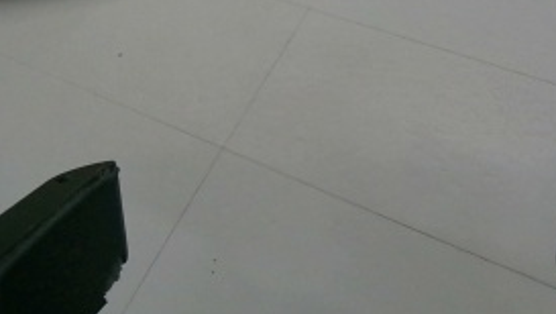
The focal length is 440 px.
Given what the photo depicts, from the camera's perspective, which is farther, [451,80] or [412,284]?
[451,80]

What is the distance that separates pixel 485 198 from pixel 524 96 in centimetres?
5.6

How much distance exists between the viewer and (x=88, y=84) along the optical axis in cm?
23.6

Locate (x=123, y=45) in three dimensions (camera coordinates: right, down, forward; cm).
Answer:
(-8.4, -6.1, 24.4)

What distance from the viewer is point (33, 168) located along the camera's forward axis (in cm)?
21.7

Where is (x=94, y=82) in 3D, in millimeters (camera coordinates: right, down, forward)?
(-95, -39, 235)

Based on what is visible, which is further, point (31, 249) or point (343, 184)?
point (343, 184)

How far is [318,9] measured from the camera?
0.239 meters

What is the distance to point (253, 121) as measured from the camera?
213mm

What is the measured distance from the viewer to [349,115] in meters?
0.208

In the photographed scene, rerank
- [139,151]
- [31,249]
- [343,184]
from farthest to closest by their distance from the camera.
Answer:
[139,151], [343,184], [31,249]

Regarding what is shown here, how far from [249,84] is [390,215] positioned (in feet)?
0.309

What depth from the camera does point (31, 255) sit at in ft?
0.212

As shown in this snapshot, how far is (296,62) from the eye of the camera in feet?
0.739

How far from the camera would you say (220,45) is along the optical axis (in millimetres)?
236

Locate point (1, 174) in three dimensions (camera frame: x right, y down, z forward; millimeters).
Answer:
(-133, 8, 218)

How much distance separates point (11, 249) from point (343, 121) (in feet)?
0.534

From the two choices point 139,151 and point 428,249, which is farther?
point 139,151

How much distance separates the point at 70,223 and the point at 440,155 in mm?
161

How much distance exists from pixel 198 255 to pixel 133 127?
0.075 m

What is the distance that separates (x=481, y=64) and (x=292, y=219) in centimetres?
12.0

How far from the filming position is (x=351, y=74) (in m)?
0.218

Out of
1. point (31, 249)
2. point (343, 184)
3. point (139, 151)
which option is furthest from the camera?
point (139, 151)
